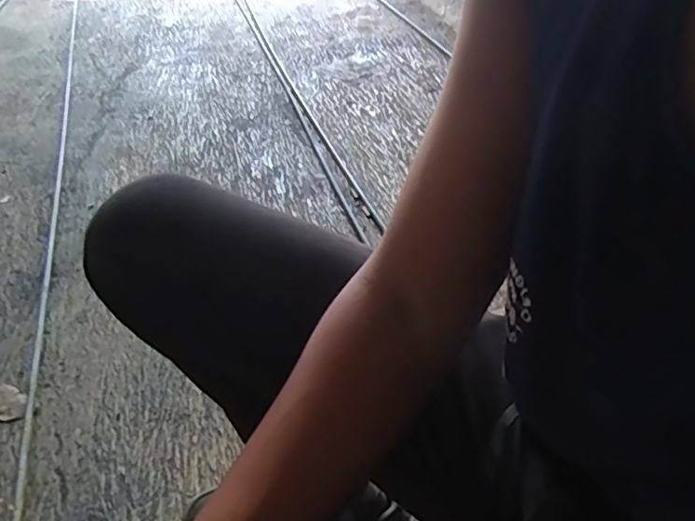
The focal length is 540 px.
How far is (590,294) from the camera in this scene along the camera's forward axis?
22.5 cm

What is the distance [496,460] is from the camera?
366 millimetres

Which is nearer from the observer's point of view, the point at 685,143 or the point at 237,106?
the point at 685,143

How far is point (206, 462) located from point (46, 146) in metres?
1.084

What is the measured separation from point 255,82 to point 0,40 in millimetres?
1163

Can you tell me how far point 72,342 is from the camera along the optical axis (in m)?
0.922

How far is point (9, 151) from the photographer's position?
56.43 inches

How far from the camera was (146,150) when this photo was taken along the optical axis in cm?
140.4

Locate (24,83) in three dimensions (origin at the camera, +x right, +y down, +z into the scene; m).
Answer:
(-1.044, -0.574, 1.769)

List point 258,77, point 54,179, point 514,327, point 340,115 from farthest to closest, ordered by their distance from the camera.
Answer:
point 258,77 > point 340,115 > point 54,179 > point 514,327

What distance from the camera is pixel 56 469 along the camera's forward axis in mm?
749

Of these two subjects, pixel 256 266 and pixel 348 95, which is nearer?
pixel 256 266

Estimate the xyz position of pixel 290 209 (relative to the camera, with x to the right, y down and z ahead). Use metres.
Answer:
(-0.125, -0.113, 1.201)

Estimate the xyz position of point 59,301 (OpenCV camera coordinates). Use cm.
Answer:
(-51.9, 7.4, 98.3)

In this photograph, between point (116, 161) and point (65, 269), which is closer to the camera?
point (65, 269)

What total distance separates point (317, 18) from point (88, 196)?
1287 millimetres

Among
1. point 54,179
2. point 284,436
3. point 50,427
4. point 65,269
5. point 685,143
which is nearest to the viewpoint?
point 685,143

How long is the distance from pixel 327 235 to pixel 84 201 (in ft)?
3.244

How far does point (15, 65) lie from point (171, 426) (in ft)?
5.556

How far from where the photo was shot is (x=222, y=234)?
16.95 inches

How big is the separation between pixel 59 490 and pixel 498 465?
2.070 feet

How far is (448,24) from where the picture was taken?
2.002m

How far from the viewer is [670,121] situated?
0.181m
